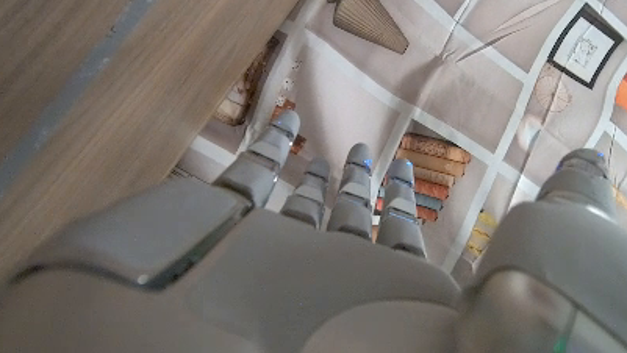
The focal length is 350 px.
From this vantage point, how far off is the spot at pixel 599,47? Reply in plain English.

Relative to the camera, the spot at pixel 599,47 sits at a depth of 20 inches.

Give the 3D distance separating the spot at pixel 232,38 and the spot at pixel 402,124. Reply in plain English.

Measured in 3D, the distance from the spot at pixel 232,38 to the spot at pixel 402,124 is 10 inches.

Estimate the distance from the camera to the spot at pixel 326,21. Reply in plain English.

From the viewpoint of this photo, the spot at pixel 326,21 is 19 inches away.

